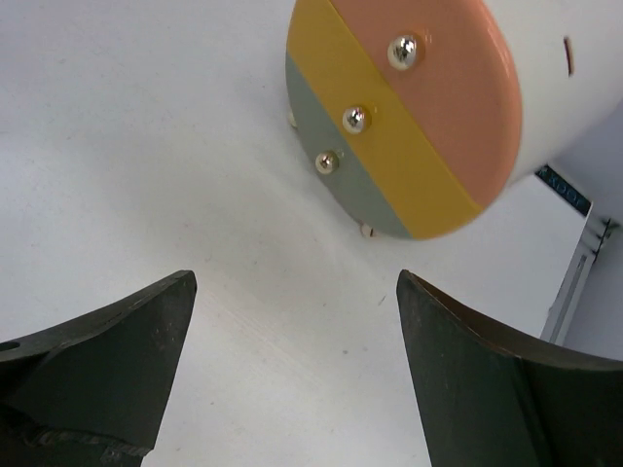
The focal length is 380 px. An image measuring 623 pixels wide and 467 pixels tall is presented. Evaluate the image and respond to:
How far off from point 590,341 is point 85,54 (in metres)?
0.676

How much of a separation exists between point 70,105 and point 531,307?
1.839 ft

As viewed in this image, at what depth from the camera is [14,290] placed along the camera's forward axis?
322 mm

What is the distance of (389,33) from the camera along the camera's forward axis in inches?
9.53

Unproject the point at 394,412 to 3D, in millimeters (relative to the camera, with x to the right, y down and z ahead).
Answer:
(83, 173, 380)

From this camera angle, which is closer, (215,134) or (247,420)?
(247,420)

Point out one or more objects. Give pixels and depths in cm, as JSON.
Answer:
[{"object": "yellow drawer", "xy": [389, 157], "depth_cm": 29.2}, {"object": "pink drawer", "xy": [443, 88], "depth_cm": 23.2}, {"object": "grey-green drawer", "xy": [326, 121], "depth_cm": 33.7}]

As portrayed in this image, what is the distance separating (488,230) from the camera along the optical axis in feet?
1.562

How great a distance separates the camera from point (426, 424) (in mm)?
115

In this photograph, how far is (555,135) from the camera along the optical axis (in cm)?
25.7

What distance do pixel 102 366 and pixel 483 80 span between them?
0.229m

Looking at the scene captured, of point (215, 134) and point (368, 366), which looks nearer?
point (368, 366)

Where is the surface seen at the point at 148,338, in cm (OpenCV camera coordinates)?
(-4.7, 2.9, 11.0)

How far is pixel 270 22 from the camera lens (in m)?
0.474

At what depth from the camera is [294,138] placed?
436 millimetres

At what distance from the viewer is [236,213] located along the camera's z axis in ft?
1.290

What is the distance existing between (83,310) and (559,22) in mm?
412

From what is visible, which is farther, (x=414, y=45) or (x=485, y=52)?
(x=414, y=45)
